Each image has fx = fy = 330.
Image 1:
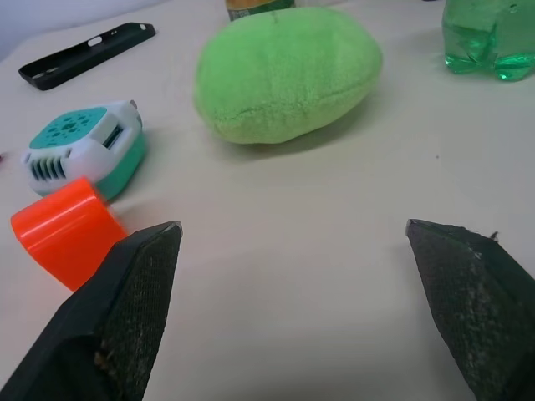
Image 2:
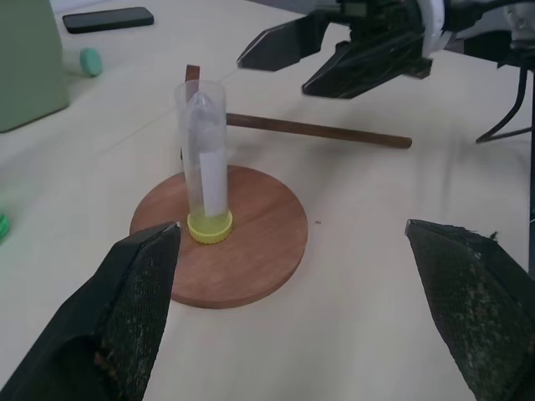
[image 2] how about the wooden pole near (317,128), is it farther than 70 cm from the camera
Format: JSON {"value": false}
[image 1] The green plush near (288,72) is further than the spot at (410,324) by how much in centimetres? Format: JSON {"value_cm": 6.0}
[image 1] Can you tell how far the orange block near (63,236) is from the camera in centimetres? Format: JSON {"value_cm": 13.8}
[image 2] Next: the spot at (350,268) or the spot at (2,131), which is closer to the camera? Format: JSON {"value": "spot at (350,268)"}
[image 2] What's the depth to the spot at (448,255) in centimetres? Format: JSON {"value_cm": 8.1}
